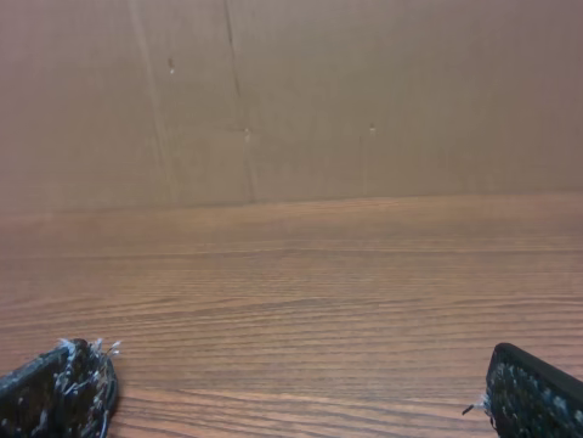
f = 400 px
- Relative to the camera, is the point at 356,208 nearer than the point at 253,329?
= no
- Is the point at 408,34 nearer the camera than the point at 198,123, or is it the reverse?
= point at 408,34
- What's the camera depth reading for the point at 334,46? I need it in inches. Round it. Digits only.
= 21
- For the log: distance between the point at 173,235 and the point at 408,34? I need it in inches. Round it. Digits only.
= 17
- Say the depth of the point at 562,201. I need it in inches. Round it. Digits only.
= 22
- What's the range from the camera to the point at 173,235? I need it in inches. Round it. Digits only.
= 23
